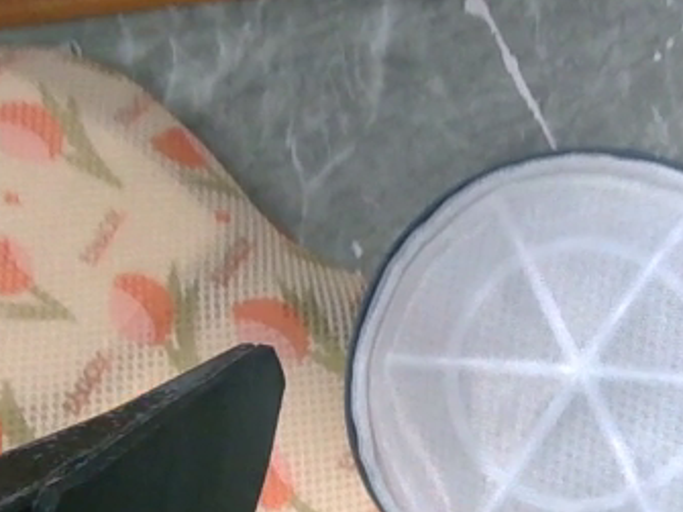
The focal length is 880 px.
- Find the real distance, not the image one, between the surface at (584, 74) and the laundry bag at (553, 382). Tell me briefly.
- Best guess: 0.190 m.
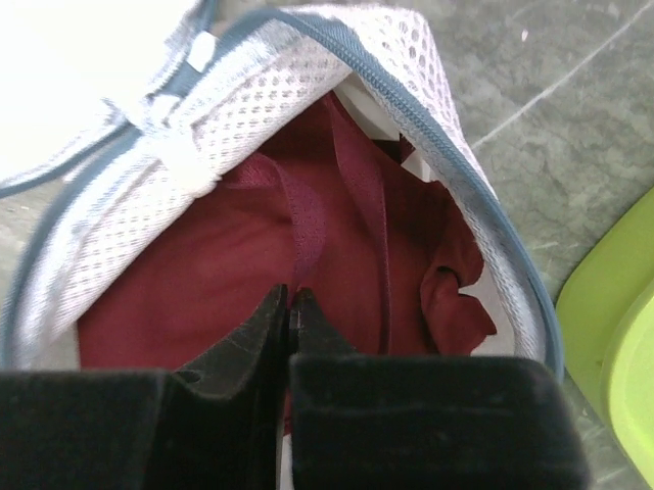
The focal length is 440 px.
- Find the real distance, not the image one, between the bra strap at (308, 214) and the surface at (616, 450). Tell me briefly.
- Best guess: 0.326 m.
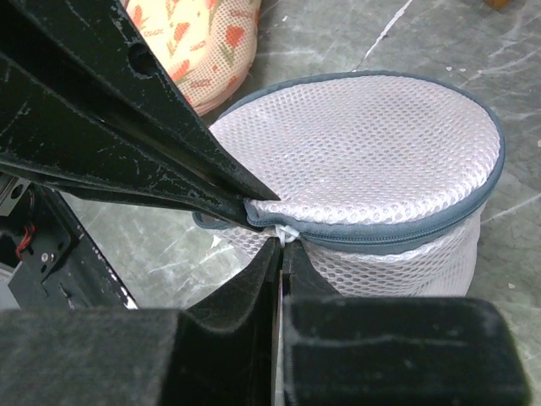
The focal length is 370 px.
- Find the real distance, not the image one, between the surface at (197, 169) and the surface at (136, 240). Tell me briefly.
- Best guess: 0.312 m.
